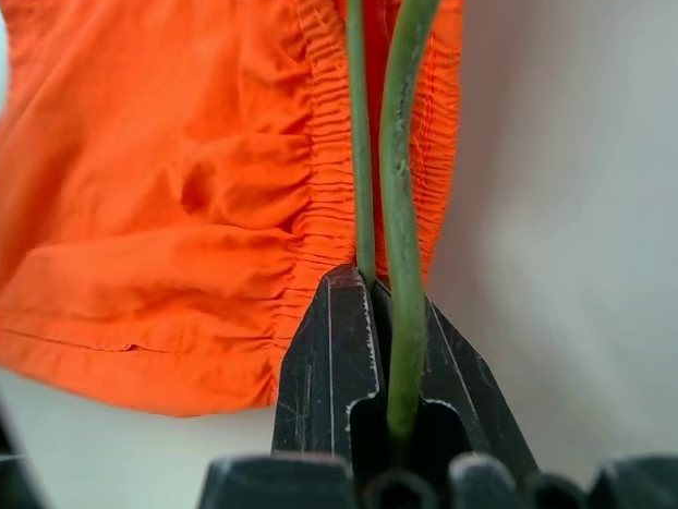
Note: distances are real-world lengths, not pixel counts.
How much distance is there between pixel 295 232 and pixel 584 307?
7.3 centimetres

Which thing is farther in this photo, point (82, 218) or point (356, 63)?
point (82, 218)

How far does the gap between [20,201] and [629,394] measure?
9.83 inches

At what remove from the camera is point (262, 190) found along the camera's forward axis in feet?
0.376

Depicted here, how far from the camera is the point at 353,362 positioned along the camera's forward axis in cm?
6.2

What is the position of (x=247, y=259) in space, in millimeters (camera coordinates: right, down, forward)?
(-25, 1, 117)

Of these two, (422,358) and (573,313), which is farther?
(573,313)

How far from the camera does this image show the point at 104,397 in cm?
16.2

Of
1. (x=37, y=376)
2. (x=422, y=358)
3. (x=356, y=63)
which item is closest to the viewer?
(x=422, y=358)

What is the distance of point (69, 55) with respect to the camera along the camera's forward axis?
0.186m

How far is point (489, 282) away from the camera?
4.37 inches

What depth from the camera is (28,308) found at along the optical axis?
19.1 centimetres

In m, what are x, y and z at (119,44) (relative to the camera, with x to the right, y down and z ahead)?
(-0.091, -0.087, 0.176)

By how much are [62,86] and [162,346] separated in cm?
13.4

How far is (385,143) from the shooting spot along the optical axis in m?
0.060

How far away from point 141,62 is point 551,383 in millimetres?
183

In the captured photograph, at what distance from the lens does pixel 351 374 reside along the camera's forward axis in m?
0.060

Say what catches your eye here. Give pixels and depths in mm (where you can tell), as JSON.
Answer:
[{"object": "wire", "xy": [401, 160]}, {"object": "gathered waistband", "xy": [319, 181], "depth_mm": 106}]
